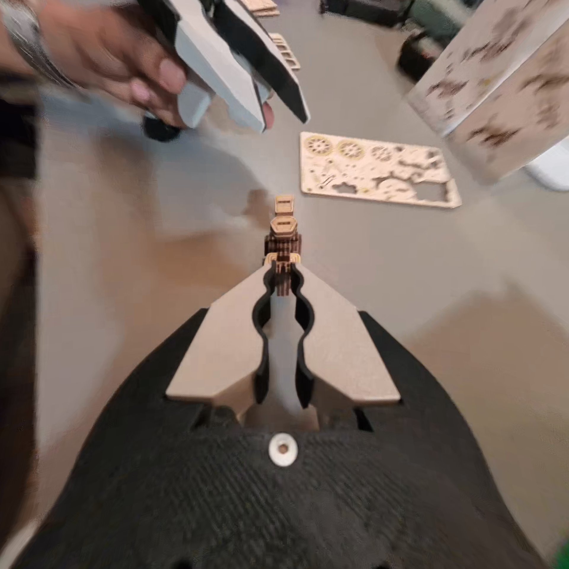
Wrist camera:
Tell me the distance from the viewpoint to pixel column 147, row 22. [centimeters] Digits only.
16.1
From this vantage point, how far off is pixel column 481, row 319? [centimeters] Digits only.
19.9
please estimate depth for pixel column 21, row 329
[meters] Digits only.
0.166
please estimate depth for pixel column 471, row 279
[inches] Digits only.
8.5
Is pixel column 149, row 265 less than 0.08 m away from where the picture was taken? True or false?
False.
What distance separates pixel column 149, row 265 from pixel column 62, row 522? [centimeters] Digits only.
16.7
